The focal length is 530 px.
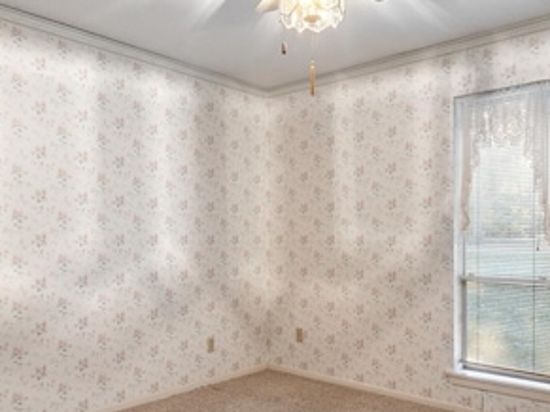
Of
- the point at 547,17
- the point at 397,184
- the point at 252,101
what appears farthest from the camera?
the point at 252,101

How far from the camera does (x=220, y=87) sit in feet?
14.3

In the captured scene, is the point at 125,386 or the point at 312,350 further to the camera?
the point at 312,350

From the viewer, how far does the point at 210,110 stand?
428cm

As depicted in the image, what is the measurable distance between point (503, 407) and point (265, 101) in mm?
3026

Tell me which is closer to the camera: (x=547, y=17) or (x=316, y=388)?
(x=547, y=17)

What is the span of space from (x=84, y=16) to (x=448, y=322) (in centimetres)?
302

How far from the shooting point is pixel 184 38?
11.7 ft

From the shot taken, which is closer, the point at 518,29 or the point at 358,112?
the point at 518,29

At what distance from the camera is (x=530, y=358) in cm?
331

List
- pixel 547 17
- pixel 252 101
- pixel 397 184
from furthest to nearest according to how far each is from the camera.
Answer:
pixel 252 101 → pixel 397 184 → pixel 547 17

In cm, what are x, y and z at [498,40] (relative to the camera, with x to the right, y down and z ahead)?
(141, -104, 346)

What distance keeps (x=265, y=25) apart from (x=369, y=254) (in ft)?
5.88

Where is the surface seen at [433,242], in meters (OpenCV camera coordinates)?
(1.09, 0.26, 3.67)

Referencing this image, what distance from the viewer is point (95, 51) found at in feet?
11.6

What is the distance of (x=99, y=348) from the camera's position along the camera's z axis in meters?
3.46

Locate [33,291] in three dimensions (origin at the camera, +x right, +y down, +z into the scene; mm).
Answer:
(-1439, 518, 3142)

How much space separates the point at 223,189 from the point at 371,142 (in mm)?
1222

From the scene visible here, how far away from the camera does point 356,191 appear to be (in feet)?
13.5

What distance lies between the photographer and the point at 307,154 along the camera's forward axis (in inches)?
175

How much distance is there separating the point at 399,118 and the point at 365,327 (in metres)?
1.58

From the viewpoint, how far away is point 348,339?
4127 mm

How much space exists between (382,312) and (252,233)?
128 cm
